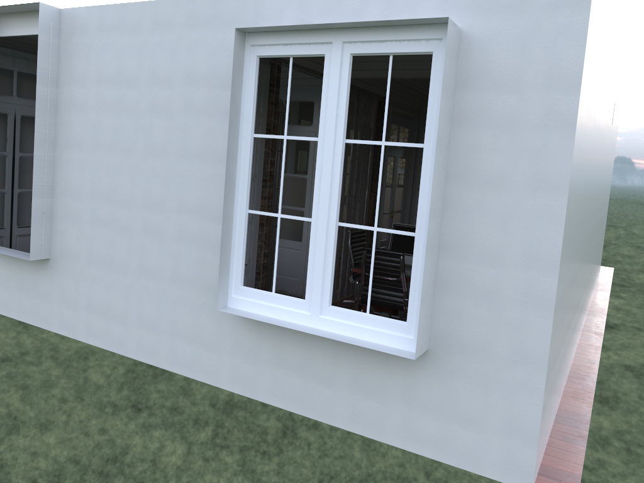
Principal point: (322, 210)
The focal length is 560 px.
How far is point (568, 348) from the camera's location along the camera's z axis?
4834mm

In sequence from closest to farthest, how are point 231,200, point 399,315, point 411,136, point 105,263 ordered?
point 231,200, point 105,263, point 399,315, point 411,136

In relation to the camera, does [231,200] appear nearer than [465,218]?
No

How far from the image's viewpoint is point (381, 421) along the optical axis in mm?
3701

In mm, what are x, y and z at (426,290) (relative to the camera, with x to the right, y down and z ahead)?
(623, 478, 3335)

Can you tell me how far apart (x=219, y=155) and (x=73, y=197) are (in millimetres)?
1722

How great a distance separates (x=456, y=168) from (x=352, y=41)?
1.04m

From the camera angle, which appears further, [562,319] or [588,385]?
[588,385]

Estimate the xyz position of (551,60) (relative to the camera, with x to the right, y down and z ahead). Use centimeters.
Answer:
(128, -84, 312)

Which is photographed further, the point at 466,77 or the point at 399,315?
the point at 399,315

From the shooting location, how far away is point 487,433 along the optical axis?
337 cm

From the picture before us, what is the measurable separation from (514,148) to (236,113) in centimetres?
190

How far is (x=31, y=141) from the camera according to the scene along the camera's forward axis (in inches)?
279

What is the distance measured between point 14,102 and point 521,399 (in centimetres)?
619

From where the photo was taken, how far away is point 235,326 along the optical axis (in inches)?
168

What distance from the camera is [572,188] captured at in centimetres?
332

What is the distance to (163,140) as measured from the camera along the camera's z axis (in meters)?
4.54

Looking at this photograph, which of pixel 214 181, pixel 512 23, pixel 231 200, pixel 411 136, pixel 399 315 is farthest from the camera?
pixel 411 136

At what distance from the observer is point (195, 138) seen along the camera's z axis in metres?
4.38

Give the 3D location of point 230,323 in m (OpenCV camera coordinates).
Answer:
(-0.70, 0.87, 4.28)

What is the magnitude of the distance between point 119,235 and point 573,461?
12.7 feet

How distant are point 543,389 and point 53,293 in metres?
4.36

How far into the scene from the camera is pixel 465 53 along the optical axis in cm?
335
